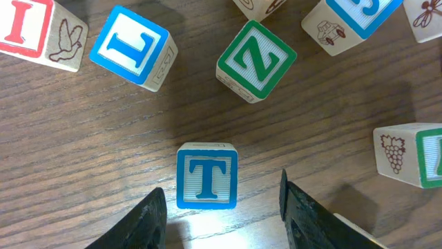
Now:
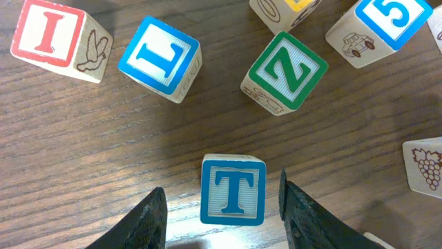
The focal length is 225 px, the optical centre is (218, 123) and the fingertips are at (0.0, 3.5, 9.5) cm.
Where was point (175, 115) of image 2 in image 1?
[152, 103]
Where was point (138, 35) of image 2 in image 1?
[108, 25]
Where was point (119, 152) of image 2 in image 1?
[98, 139]
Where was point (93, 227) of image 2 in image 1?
[77, 210]
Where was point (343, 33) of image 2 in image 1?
[317, 21]
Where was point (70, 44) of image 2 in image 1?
[41, 34]
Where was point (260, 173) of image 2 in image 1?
[232, 161]
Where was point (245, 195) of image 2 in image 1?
[218, 181]
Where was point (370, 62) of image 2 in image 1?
[343, 50]
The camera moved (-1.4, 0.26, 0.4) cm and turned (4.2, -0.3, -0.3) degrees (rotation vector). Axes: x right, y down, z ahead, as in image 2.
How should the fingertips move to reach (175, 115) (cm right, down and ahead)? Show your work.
Same point in image 1: (152, 103)
Lens distortion: small
Corrected for the turn = (152, 103) rotated by (-4.2, 0.3, 0.3) degrees = (154, 119)
Shift in x = 154 - 175 = -21 px
Pixels from centre = 154 - 218 = -64 px
Depth = (focal length × move right - pixels from centre × move ahead) / shift = (225 × (-1.4) - (-64) × 0.4) / (-21) = (-315 - (-25.6)) / (-21) = -289.4 / (-21) = 13.8 cm
Right of the camera = (x - centre x) × depth / focal length = (175 - 218) × 13.8 / 225 = -2.6 cm
Down from the camera = (y - centre y) × depth / focal length = (115 - 123) × 13.8 / 225 = -0.5 cm
From the fingertips = (right, down, depth) - fingertips = (-2.6, -0.5, 13.8) - (0.0, 3.5, 9.5) = (-2.6, -4.0, 4.3) cm
Between the fingers? no
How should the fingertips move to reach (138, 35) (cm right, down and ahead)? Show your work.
Same point in image 1: (108, 25)
Lens distortion: small
Corrected for the turn = (108, 25) rotated by (-4.2, 0.3, 0.3) degrees = (113, 44)
Shift in x = 113 - 138 = -25 px
Pixels from centre = 113 - 218 = -105 px
Depth = (focal length × move right - pixels from centre × move ahead) / shift = (225 × (-1.4) - (-105) × 0.4) / (-25) = (-315 - (-42)) / (-25) = -273 / (-25) = 10.9 cm
Right of the camera = (x - centre x) × depth / focal length = (138 - 218) × 10.9 / 225 = -3.9 cm
Down from the camera = (y - centre y) × depth / focal length = (35 - 123) × 10.9 / 225 = -4.3 cm
From the fingertips = (right, down, depth) - fingertips = (-3.9, -4.3, 10.9) - (0.0, 3.5, 9.5) = (-3.9, -7.8, 1.4) cm
Between the fingers? no
